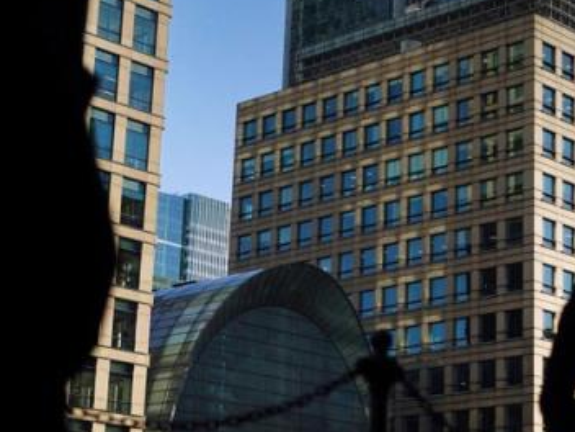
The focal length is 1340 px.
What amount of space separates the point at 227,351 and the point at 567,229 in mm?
20418

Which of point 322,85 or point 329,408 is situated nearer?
point 329,408

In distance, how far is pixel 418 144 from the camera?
243 feet

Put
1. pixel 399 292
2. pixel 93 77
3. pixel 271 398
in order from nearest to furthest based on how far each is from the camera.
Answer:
pixel 93 77 < pixel 271 398 < pixel 399 292

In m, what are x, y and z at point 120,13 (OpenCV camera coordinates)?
(-5.72, -6.95, 47.34)

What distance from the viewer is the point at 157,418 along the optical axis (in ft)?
173

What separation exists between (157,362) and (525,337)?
1945 centimetres

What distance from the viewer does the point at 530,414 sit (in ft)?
213

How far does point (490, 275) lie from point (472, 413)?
7.05 meters

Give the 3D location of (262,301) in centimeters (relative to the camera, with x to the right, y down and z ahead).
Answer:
(-110, 382, 6015)

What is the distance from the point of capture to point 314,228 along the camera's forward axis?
78733mm

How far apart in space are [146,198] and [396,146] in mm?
29980

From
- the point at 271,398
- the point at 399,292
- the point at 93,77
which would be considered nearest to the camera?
the point at 93,77

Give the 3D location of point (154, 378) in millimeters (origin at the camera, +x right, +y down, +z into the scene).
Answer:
(-5468, 6745, 56492)

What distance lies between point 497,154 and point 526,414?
13.7 metres

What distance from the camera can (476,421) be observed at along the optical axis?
66837 mm

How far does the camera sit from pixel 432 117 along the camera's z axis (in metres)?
73.5

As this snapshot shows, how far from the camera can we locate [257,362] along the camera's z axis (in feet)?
195

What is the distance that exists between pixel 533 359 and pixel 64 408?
64187 mm

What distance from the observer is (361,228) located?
7612cm

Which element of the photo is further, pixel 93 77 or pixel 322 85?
pixel 322 85

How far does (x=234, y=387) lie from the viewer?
2299 inches

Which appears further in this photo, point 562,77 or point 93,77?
point 562,77
